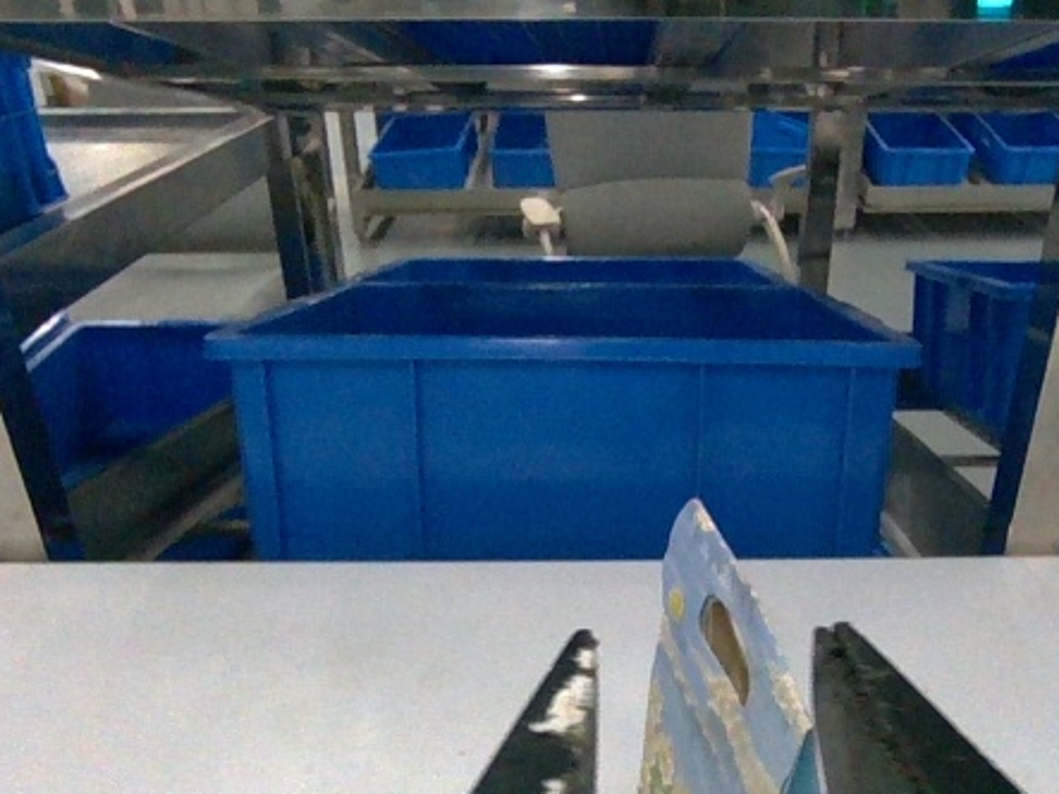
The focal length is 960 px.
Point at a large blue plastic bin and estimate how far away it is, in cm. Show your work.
Pixel: (448, 424)
Opposite edges: (240, 422), (890, 422)
Size in the image = 890 - 240 = 650 px
Actual size ≈ 43.9 cm
Distance from the camera = focal length · actual size / size in the image = 960 · 43.9 / 650 = 64.8 cm
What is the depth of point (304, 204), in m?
1.22
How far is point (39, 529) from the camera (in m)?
0.61
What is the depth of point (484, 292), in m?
0.97
